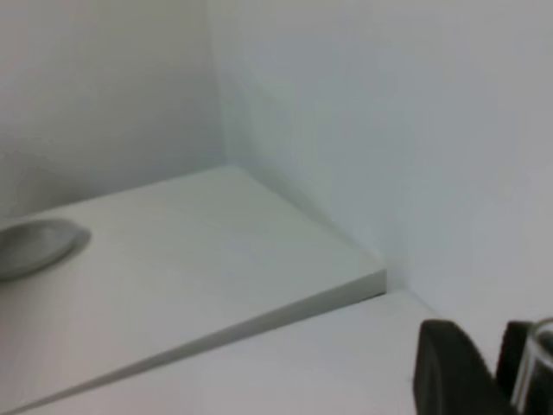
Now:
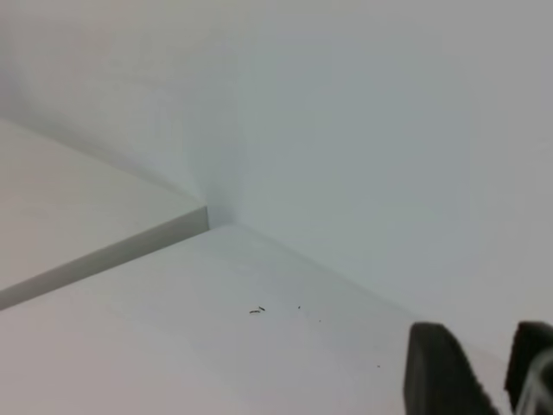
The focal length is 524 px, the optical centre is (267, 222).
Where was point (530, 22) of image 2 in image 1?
out of view
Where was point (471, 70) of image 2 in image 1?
out of view
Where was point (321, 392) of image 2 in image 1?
out of view
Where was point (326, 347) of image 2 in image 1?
out of view
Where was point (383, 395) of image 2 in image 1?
out of view
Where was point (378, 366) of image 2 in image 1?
out of view
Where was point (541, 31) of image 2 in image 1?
out of view
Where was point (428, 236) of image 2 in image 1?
out of view
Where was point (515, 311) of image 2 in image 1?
out of view
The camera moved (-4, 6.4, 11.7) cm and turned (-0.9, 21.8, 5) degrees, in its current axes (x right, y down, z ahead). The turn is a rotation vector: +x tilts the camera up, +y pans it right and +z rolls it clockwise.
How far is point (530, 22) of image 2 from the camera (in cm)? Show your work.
In image 1: out of view, so can't triangulate
Depth ~ 27.9 cm
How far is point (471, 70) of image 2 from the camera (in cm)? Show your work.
In image 1: out of view, so can't triangulate
Depth ~ 31.0 cm
